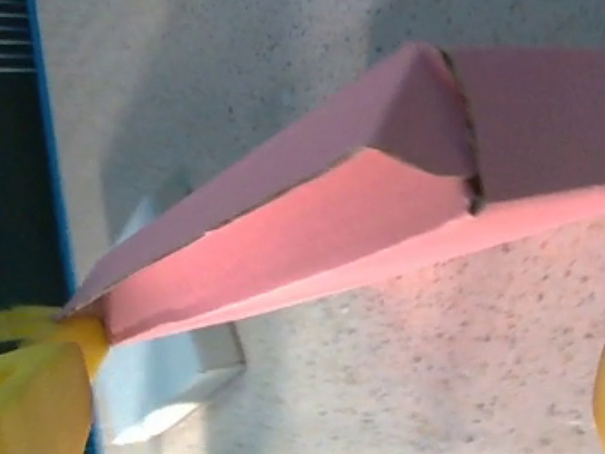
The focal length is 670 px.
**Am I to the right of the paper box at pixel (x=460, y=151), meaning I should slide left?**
No

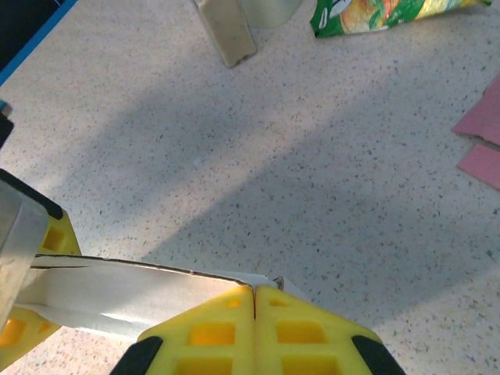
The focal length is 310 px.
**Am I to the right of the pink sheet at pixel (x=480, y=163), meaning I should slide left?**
No

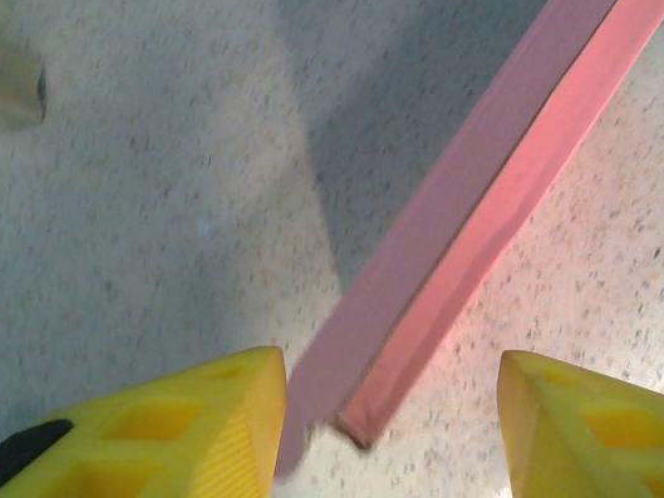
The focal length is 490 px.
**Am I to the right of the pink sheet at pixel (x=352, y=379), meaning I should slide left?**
Yes

